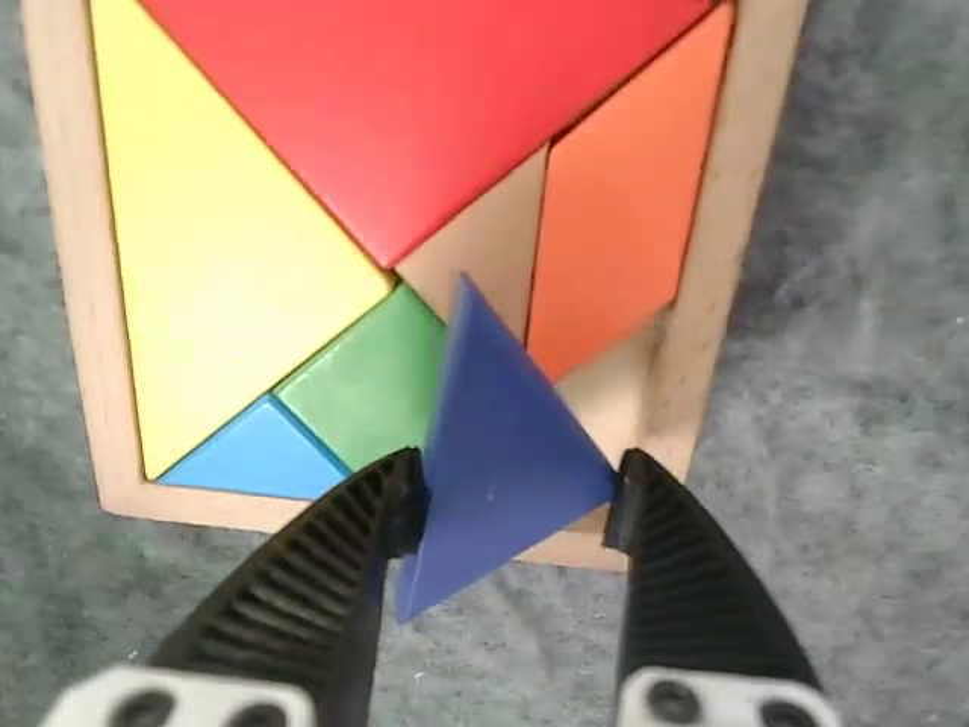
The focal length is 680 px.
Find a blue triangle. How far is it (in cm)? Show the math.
Location: (517, 470)
Opposite edges: (425, 448), (612, 485)
Span in pixels = sqrt((612 - 425)^2 + (485 - 448)^2) = 191 px
Actual span ≈ 3.3 cm
Depth = focal length * actual span / span in pixels = 680 * 3.3 / 191 = 11.7 cm
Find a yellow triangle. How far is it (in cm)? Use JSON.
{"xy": [239, 276], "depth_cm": 12.4}
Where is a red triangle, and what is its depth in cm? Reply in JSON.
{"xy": [395, 105], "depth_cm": 11.0}
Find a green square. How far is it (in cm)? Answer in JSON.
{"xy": [365, 390], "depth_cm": 13.2}
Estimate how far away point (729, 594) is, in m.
0.091
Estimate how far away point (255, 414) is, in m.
0.135
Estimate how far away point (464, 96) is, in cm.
10.9
